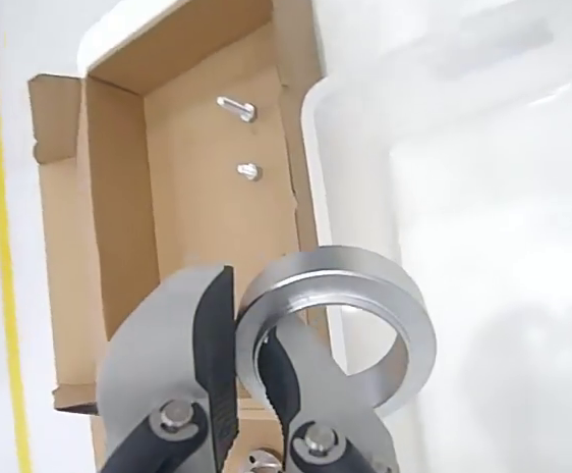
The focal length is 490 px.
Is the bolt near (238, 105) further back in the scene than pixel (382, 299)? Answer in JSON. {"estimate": true}
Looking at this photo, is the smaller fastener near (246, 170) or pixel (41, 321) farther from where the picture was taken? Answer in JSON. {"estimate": "pixel (41, 321)"}
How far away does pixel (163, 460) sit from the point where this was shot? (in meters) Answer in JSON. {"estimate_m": 0.076}
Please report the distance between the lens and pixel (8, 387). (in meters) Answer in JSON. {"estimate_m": 1.911}
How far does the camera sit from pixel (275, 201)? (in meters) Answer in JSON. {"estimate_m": 0.420}
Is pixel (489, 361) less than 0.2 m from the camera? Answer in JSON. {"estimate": false}
